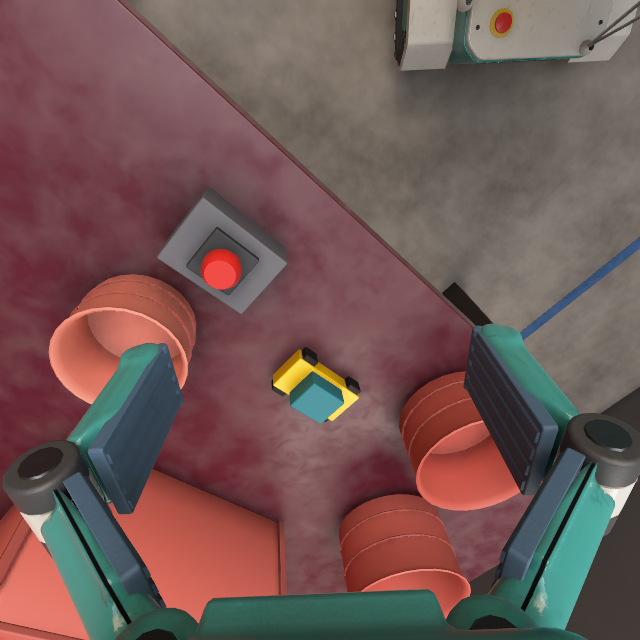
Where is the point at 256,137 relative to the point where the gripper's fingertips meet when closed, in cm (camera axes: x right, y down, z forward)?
(-6.0, -18.6, 24.9)

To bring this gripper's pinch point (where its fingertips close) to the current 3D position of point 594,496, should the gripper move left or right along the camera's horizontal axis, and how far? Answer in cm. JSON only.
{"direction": "right", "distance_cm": 5.5}

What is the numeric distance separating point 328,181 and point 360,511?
84.5 centimetres

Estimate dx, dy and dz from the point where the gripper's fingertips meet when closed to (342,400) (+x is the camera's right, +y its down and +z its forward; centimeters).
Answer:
(2.8, 8.5, 37.0)

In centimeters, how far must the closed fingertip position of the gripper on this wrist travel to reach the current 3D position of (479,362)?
5.0

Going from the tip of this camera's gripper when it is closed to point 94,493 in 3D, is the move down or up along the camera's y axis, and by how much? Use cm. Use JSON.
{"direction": "down", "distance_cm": 2.1}

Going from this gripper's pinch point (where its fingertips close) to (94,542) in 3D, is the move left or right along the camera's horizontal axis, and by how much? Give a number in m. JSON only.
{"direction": "left", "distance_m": 0.041}

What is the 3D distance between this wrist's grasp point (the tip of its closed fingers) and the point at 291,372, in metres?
0.373

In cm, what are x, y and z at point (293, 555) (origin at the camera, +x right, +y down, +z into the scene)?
(-4.8, 43.0, 74.7)

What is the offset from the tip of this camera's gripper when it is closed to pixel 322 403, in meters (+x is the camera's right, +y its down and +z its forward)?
(0.003, 0.088, 0.365)

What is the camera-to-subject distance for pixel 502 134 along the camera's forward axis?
1.127 meters

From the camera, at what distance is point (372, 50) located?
3.259ft

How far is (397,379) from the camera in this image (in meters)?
0.558

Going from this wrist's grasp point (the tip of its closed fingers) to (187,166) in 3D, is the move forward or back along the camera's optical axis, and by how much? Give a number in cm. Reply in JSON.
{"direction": "forward", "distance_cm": 25.6}

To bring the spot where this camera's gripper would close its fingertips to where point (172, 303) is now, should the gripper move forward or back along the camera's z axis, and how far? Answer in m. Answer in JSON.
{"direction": "forward", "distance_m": 0.288}

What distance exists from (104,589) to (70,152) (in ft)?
1.354

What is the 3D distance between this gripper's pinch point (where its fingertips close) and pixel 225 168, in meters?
0.320

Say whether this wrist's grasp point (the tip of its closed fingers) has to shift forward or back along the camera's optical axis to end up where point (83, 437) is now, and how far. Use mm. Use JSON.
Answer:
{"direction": "back", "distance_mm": 39}

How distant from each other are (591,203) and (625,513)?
1137 millimetres

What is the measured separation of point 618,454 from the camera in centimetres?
8.2
